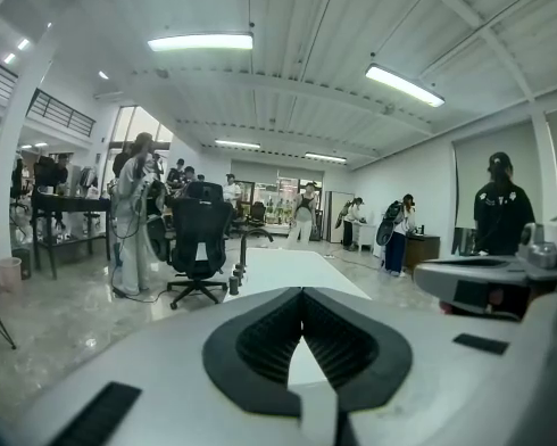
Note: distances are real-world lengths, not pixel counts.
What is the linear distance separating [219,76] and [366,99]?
2302 millimetres

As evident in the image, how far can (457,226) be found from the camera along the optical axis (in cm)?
216.4

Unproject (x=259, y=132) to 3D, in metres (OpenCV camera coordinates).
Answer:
(-0.514, -2.260, 3.963)

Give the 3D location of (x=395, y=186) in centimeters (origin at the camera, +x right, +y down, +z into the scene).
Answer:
(293.9, -88.1, 368.2)

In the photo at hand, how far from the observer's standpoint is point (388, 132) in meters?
2.949

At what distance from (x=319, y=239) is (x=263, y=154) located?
10.735 ft

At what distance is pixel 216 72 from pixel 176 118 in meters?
2.289

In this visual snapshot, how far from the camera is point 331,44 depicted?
1.255 m

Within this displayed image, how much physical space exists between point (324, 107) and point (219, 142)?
10.026 feet

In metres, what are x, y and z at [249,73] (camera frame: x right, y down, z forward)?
(-0.485, -2.142, 1.948)

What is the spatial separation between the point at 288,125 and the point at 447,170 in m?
3.506

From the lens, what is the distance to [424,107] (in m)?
1.815

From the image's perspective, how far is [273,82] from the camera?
199.0 centimetres

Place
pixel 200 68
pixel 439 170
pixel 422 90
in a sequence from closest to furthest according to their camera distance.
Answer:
pixel 422 90
pixel 200 68
pixel 439 170

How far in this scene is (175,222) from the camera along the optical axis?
1.376m

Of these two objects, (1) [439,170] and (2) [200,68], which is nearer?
(2) [200,68]

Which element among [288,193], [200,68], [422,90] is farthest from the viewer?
[288,193]

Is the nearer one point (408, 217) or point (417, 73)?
point (417, 73)

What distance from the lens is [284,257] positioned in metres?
1.620

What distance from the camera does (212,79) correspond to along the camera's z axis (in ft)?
6.365

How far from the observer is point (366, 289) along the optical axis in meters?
2.265

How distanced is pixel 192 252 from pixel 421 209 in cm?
407.5

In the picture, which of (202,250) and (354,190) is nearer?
(202,250)
